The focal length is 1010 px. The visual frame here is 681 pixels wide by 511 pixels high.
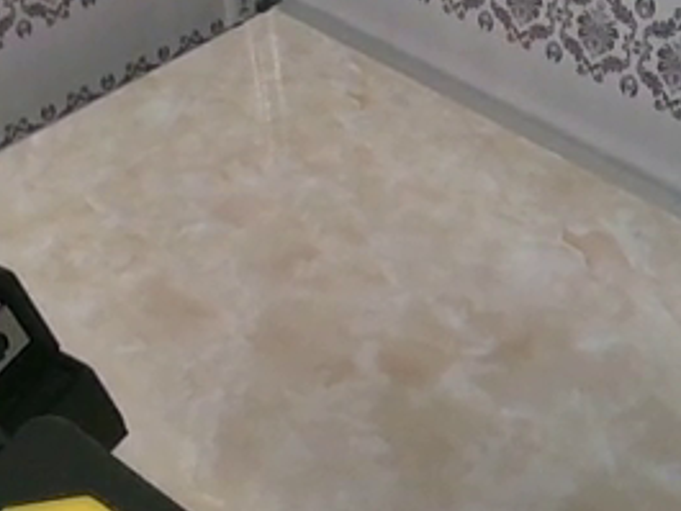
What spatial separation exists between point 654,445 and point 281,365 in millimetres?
199

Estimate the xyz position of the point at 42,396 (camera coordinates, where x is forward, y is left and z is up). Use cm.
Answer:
(17.0, 5.1, -2.4)

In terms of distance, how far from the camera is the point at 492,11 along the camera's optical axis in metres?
0.728

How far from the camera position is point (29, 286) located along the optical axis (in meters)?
0.619

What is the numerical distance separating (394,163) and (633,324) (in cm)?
20.0

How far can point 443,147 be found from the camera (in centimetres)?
70.4

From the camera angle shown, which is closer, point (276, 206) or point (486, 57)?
point (276, 206)

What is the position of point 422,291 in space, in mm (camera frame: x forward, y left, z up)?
(602, -47, -22)

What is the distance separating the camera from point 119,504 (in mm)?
130

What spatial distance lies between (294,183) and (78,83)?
10.11 inches

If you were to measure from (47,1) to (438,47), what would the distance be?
11.92 inches

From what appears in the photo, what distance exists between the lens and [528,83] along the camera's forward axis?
2.411ft

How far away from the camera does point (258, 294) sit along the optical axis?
60.7 centimetres

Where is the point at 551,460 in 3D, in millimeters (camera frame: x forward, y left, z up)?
(511, -104, -103)

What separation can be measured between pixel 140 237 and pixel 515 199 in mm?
242

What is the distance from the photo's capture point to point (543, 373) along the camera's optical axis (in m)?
0.554

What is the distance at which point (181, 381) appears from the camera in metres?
0.558

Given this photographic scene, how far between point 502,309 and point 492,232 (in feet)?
0.218

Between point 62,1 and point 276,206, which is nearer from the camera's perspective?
point 276,206

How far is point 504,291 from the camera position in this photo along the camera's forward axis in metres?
0.599
